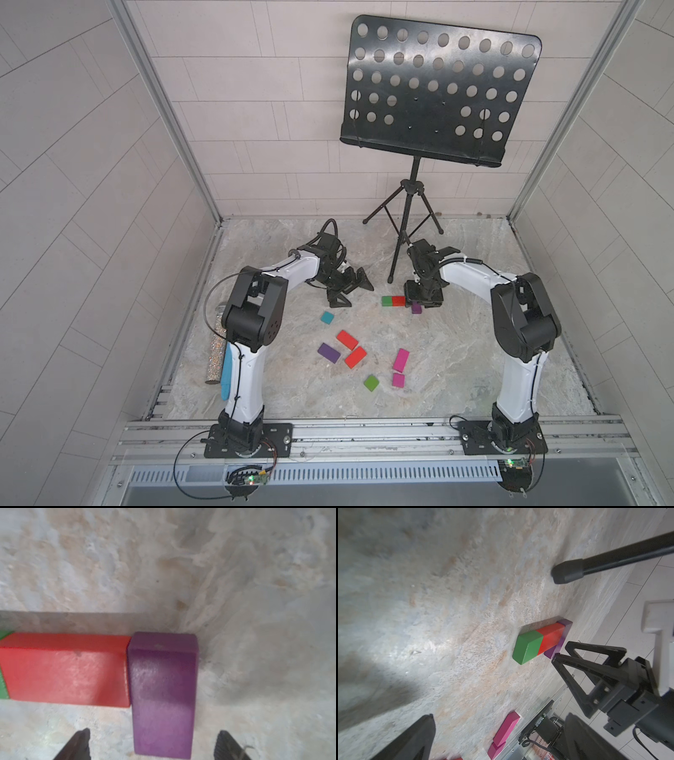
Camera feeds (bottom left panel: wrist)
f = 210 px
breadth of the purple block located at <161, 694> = 3 centimeters.
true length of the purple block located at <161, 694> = 6 centimeters.
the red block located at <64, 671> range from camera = 10 centimeters.
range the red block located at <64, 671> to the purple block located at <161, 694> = 5 centimeters.
